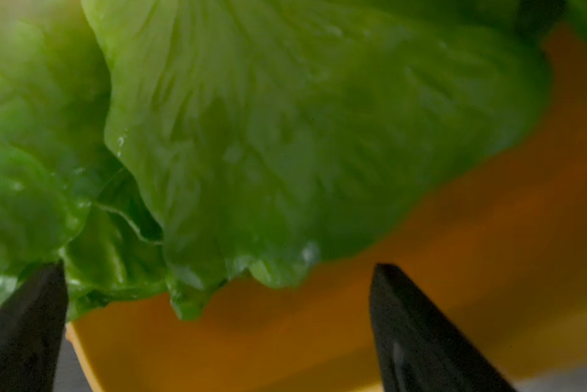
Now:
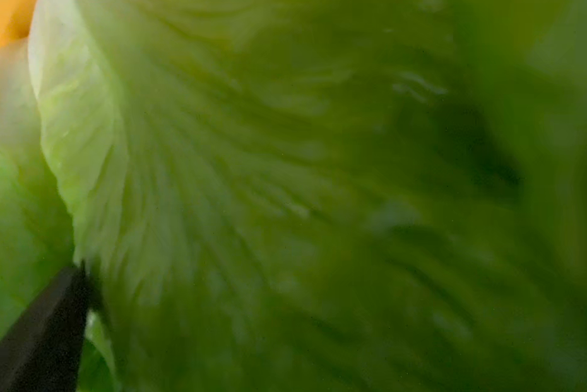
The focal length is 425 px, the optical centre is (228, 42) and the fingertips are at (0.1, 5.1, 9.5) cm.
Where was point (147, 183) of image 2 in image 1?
[198, 20]
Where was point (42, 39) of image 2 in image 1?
out of view
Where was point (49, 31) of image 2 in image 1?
out of view
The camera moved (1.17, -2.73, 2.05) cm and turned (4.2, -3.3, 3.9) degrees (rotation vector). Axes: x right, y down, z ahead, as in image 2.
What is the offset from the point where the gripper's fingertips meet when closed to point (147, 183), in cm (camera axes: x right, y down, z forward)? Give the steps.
In image 1: (198, 20)
Lens distortion: small, but non-square pixels can throw off triangulation
Estimated depth ≈ 8.9 cm
Right of the camera ≈ -1.7 cm
Down from the camera ≈ 2.8 cm
Offset = (right, down, depth) - fingertips = (-1.7, 2.8, 8.9) - (0.1, 5.1, 9.5) = (-1.8, -2.3, -0.6) cm
Would closing now pinch that exact spot? no
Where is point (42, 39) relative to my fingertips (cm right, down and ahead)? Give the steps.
In image 1: out of view, so can't triangulate
Estimated depth ≈ 12.6 cm
Right of the camera = (x - centre x) * depth / focal length = (42 - 228) * 12.6 / 425 = -5.5 cm
Down from the camera = (y - centre y) * depth / focal length = (39 - 42) * 12.6 / 425 = -0.1 cm
Offset = (right, down, depth) - fingertips = (-5.5, -0.1, 12.6) - (0.1, 5.1, 9.5) = (-5.6, -5.2, 3.1) cm
Would closing now pinch that exact spot? no
